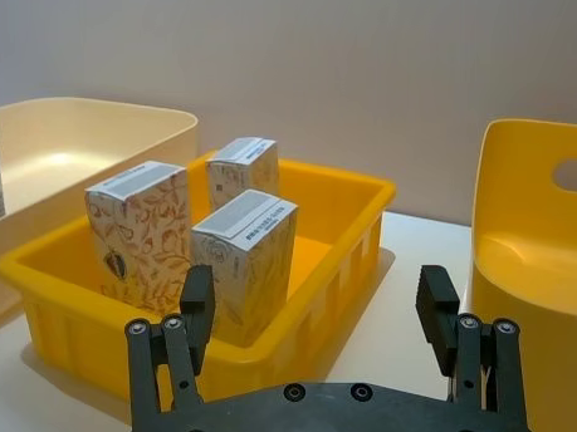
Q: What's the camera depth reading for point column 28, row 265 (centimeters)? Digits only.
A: 30.1
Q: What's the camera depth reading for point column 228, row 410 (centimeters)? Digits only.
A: 11.7
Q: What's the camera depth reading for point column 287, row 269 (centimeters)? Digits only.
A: 30.7
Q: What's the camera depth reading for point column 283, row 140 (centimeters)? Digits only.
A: 54.2
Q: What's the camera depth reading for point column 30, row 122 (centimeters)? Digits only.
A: 60.2
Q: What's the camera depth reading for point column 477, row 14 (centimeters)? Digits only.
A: 41.9
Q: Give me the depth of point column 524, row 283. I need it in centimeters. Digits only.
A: 41.9
